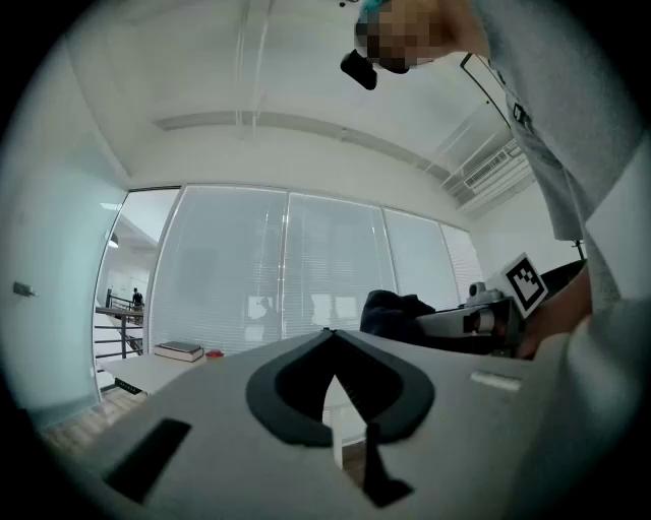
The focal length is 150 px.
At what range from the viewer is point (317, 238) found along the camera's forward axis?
1378mm

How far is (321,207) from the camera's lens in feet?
4.947

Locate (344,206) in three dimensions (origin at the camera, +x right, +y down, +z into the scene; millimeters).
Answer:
(177, -557, 1600)

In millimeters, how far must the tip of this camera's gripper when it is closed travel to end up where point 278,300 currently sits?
1092

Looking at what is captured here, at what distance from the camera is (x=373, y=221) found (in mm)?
1653

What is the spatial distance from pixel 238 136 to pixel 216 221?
1.319m

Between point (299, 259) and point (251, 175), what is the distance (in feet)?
3.404

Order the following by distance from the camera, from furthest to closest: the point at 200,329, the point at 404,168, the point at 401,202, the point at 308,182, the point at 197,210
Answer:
the point at 404,168 → the point at 401,202 → the point at 308,182 → the point at 197,210 → the point at 200,329

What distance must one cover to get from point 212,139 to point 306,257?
6.524 feet

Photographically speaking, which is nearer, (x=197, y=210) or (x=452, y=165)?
(x=197, y=210)

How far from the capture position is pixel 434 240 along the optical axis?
6.179 ft

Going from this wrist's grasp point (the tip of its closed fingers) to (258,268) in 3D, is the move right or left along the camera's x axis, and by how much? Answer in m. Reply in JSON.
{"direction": "left", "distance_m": 0.547}

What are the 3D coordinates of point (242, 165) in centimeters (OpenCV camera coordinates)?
(-92.2, -100.9, 137.8)

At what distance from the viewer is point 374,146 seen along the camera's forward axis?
209.1 centimetres

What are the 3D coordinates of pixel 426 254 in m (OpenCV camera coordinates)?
(1.242, -0.045, 1.731)

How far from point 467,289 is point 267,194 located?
2.871 m

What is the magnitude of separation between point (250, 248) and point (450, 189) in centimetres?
375.4

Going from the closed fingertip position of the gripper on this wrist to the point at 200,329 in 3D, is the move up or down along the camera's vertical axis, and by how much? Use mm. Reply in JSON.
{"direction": "down", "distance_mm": 460}

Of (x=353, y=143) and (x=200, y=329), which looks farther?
(x=353, y=143)

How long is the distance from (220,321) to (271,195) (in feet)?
3.885

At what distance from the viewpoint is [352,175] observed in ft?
5.898

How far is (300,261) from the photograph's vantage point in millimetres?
1257

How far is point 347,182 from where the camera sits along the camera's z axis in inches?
67.83

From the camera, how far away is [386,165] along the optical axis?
2.135 meters

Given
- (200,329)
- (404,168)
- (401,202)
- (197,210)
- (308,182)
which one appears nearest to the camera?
(200,329)

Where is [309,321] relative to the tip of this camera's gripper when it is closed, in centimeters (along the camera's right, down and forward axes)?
(-14.7, 43.2, 100.0)
